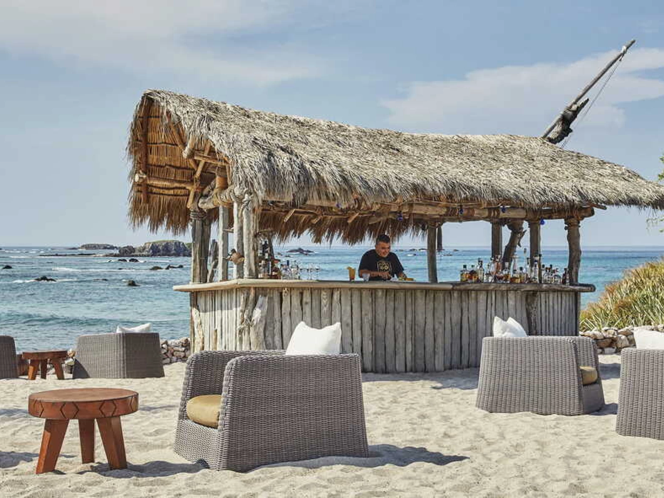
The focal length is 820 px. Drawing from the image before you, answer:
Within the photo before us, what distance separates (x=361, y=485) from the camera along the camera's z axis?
405cm

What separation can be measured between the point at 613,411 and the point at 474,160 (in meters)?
4.20

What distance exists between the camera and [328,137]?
9556 millimetres

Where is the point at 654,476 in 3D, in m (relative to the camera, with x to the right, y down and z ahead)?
(1.71, 1.21, 4.43)

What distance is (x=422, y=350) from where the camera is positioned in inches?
359

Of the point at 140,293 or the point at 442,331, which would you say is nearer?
the point at 442,331

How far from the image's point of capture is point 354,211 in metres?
10.6

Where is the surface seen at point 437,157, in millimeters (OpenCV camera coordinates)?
(1257, -1091, 9800)

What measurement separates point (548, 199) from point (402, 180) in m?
1.88

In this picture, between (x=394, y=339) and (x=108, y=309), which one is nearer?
(x=394, y=339)

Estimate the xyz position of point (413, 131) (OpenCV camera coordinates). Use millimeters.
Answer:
(1110, -1605, 11216)

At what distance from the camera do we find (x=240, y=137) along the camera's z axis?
317 inches

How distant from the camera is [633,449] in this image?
5.14 m

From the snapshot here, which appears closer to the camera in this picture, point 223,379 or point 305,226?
point 223,379

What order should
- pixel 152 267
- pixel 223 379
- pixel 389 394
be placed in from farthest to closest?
pixel 152 267 → pixel 389 394 → pixel 223 379

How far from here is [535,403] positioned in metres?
6.44

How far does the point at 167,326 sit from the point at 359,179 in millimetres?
20556

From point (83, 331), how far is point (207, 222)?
16.7 metres

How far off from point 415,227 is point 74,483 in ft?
28.7

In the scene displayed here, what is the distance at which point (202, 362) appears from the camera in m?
4.75

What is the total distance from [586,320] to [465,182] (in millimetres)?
5683

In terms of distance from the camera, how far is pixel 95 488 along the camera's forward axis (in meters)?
3.91

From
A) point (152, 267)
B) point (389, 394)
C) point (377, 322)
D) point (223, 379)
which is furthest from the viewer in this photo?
point (152, 267)
